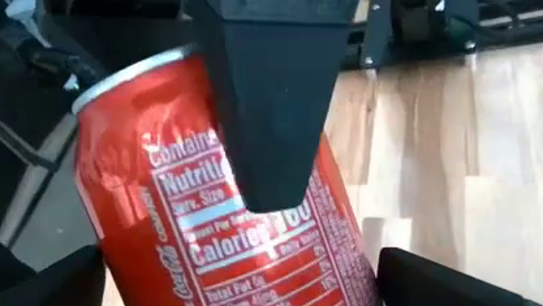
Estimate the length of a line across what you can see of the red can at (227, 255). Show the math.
Real span ≈ 5.9 cm
Endpoints: (120, 292), (352, 214)
Span in the image = √((352 - 120)² + (292 - 214)²) = 245 px
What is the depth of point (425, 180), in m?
0.411
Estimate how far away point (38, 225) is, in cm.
216.2
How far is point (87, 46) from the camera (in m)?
0.137
